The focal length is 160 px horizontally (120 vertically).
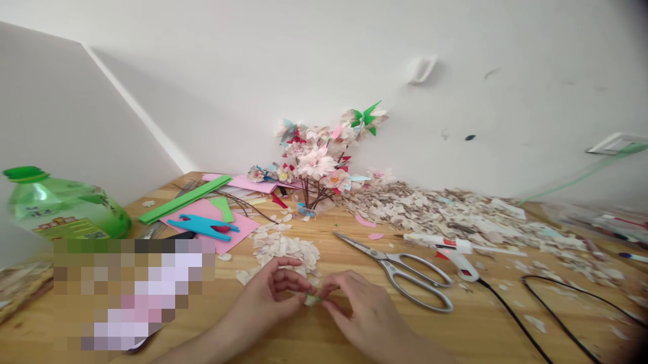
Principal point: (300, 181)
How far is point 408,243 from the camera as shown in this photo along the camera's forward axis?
13.61 inches

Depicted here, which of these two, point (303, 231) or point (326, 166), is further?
point (303, 231)

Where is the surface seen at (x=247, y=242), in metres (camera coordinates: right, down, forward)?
(-0.110, 0.168, 0.333)

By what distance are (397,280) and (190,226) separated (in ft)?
1.388

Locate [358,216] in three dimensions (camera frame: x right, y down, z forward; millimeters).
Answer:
(157, 125, 439)

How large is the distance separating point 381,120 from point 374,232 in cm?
35.3

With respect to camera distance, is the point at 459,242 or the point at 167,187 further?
the point at 167,187

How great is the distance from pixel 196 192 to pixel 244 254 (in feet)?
0.883

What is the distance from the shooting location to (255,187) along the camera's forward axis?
1.639 feet

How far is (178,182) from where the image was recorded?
52.1 centimetres

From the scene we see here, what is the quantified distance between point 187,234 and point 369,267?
376 millimetres

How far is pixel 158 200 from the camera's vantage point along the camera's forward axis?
43.6 centimetres

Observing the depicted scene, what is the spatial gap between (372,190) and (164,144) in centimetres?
71.0

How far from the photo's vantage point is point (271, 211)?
43.0cm

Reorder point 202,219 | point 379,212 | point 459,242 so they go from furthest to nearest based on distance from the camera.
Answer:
point 379,212, point 202,219, point 459,242

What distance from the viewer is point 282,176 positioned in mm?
513

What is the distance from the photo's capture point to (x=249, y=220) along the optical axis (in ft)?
1.270

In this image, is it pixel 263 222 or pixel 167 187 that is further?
pixel 167 187

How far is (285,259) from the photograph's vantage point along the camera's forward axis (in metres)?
0.234

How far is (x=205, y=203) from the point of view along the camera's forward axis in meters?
0.425

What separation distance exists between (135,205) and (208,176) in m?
0.200

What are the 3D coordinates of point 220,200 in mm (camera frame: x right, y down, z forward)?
(-218, 69, 437)

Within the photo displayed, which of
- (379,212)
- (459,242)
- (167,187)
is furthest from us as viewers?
(167,187)
